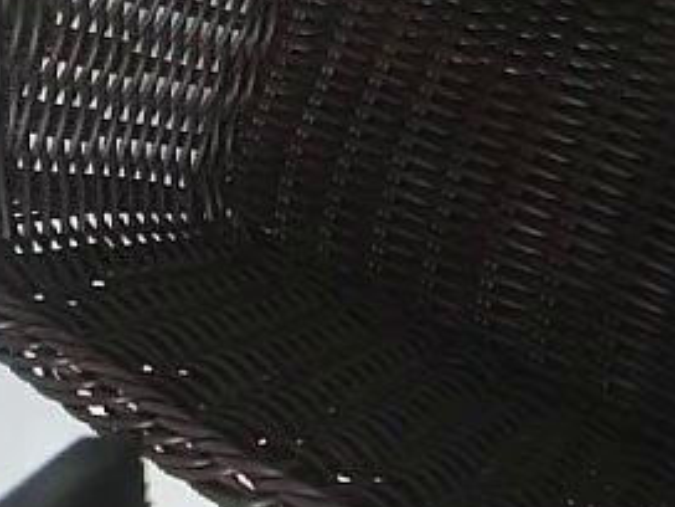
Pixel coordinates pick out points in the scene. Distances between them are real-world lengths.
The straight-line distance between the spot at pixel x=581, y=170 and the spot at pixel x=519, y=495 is 10.1 centimetres.
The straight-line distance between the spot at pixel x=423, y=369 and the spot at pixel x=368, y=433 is 4.3 centimetres.
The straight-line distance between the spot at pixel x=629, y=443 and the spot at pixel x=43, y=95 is 19.9 centimetres.
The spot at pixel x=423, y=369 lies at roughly 36.2 centimetres from the camera.
